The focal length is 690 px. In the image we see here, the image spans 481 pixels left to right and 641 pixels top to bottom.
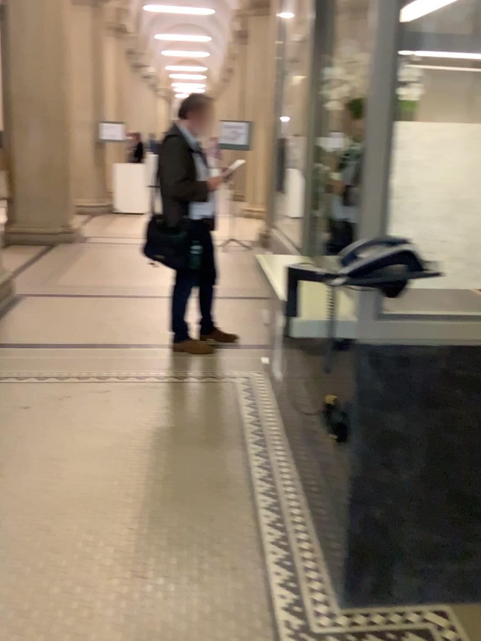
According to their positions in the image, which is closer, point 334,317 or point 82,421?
point 334,317

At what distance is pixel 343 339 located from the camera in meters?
2.13

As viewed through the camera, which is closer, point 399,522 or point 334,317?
point 334,317

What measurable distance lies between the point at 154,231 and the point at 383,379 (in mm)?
2972

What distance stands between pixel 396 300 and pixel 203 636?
1.21 metres

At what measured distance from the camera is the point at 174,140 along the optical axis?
4655 millimetres

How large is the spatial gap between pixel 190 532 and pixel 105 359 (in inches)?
89.9

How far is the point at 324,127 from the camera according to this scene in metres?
3.61

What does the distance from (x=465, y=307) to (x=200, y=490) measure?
151 centimetres

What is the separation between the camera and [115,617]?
228 cm

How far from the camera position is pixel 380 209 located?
2.04 meters

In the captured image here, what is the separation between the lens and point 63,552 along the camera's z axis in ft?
8.59

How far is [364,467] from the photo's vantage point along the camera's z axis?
2235mm

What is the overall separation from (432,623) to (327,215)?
2077mm

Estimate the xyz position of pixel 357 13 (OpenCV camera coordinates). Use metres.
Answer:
(0.51, -1.34, 2.95)

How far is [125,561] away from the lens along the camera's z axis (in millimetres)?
2567

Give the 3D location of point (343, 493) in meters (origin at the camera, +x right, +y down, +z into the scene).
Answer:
(0.35, 0.58, 2.36)

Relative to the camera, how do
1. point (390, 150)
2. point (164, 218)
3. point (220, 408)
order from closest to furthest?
point (390, 150)
point (220, 408)
point (164, 218)

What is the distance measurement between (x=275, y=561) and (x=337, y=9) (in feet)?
7.64

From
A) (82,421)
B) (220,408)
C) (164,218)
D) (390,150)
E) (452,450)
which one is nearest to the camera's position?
(390,150)

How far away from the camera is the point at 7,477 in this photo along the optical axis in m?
3.16

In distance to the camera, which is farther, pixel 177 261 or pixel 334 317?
pixel 177 261

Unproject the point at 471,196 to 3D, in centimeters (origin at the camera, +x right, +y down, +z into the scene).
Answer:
(70, -38, 207)
